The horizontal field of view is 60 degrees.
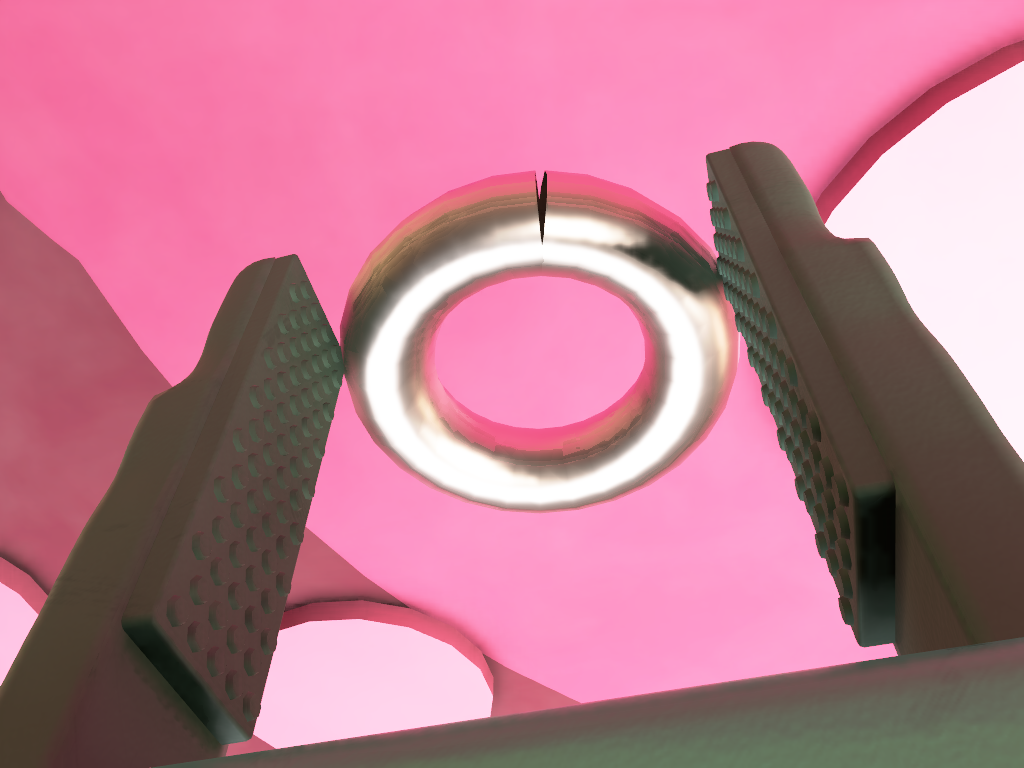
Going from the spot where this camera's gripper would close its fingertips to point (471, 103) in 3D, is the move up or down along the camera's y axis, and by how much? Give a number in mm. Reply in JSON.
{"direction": "up", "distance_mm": 57}

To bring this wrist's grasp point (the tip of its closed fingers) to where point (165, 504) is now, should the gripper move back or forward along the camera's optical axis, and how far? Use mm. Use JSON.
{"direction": "back", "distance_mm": 51}

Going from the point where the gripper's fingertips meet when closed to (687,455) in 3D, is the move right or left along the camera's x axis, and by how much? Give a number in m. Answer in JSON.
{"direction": "right", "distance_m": 0.031}

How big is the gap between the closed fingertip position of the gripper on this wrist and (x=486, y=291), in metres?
0.15

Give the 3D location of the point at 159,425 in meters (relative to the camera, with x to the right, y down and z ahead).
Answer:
(-0.042, 0.005, 0.106)

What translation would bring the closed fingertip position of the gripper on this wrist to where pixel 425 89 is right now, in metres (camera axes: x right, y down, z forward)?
(-0.025, -0.061, 0.106)

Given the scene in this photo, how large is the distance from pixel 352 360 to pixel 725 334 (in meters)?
0.06

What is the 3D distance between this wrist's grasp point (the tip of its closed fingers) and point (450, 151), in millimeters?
127

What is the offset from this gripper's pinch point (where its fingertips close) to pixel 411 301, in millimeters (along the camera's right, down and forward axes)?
(-15, 11, -10)

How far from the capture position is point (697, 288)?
0.13 m

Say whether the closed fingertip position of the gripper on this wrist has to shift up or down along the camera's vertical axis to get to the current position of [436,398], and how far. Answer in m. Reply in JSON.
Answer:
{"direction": "down", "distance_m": 0.026}

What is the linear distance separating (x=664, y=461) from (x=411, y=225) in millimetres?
60

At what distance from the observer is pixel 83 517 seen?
0.36 m

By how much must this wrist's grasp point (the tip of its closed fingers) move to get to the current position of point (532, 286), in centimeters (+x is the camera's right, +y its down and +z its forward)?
(0.7, -0.9, 14.5)

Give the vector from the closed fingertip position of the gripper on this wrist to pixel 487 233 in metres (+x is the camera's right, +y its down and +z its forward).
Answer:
(-0.003, 0.001, -0.017)

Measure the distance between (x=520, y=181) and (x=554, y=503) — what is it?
0.06m

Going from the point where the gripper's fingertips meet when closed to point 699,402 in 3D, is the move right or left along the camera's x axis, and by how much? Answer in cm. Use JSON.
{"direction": "right", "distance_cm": 3.1}

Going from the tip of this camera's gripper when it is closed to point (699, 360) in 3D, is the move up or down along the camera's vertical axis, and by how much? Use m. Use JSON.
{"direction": "down", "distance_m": 0.019}

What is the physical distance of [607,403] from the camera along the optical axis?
320 mm

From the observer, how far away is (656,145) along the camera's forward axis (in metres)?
0.26
